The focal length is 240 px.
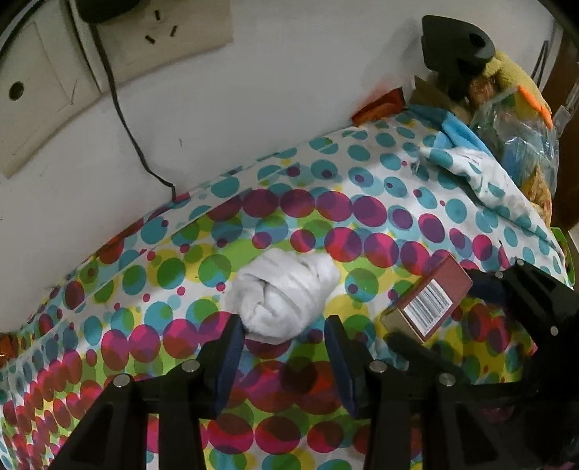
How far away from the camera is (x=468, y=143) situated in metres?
0.210

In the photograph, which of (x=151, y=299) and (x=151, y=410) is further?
(x=151, y=299)

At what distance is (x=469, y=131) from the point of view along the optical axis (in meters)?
0.213

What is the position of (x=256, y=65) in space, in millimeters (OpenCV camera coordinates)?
(-22, -121, 137)

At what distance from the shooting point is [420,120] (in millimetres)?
249

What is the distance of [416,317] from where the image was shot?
0.379 ft

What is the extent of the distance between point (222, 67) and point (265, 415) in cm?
22.3

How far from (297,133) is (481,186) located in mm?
194

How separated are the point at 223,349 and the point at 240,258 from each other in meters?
0.086

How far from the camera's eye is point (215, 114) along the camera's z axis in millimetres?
153

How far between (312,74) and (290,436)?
0.869 ft

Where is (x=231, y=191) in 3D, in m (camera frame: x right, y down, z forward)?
(-0.048, -0.037, 0.193)

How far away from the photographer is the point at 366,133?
9.39 inches

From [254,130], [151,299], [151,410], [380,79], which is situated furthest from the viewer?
[380,79]

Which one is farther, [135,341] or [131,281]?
[131,281]

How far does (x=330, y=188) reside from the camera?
197mm

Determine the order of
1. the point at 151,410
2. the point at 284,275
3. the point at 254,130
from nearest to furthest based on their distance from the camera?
the point at 151,410, the point at 284,275, the point at 254,130

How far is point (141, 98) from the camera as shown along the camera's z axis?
108 mm

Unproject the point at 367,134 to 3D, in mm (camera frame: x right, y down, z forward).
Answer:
(85, -111, 237)

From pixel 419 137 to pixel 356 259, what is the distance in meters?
0.191

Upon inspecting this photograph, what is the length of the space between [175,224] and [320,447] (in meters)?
0.192

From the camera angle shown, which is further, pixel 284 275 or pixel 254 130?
pixel 254 130

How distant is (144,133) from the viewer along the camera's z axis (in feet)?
0.419
